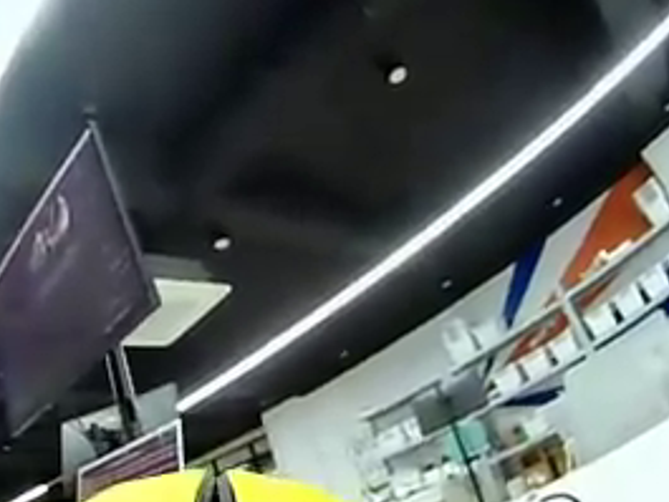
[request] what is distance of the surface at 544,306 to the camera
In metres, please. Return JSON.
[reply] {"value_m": 5.22}
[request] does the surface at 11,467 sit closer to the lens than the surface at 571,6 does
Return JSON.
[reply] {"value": false}
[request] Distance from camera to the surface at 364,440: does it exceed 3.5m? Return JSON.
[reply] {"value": true}
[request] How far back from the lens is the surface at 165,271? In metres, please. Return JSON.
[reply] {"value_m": 3.15}
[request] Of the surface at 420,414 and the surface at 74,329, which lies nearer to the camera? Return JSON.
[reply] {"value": "surface at 74,329"}
